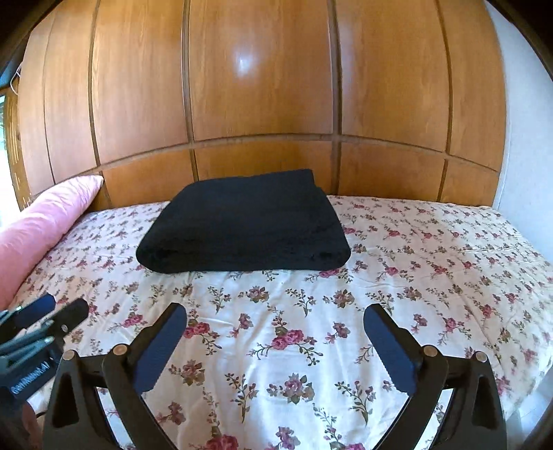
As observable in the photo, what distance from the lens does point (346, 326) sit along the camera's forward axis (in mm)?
195

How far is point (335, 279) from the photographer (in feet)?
0.84

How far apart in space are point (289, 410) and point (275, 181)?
0.34 m

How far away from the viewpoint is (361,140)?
0.48 meters

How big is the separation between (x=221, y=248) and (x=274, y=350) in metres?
0.14

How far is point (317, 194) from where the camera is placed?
33.2 centimetres

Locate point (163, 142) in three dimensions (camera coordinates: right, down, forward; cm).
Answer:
(-30.5, -27.1, 48.0)

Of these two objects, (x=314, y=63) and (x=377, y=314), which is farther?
(x=314, y=63)

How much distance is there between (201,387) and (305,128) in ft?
1.77

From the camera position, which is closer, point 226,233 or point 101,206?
point 226,233

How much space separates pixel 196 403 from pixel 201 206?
0.885 ft

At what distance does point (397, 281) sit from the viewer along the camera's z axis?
0.25 meters

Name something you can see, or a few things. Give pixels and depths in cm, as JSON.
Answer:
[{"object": "wooden panelled wall", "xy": [259, 87], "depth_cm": 41.6}, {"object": "black pants", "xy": [244, 223], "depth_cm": 26.4}, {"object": "flowered bed", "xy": [432, 263], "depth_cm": 27.5}]

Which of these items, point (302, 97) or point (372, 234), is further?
point (302, 97)

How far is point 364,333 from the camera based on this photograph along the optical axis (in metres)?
0.18

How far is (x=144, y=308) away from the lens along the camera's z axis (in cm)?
21.8

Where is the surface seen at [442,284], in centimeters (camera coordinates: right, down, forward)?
(24.3, 6.2, 23.2)

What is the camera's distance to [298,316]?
0.692 feet
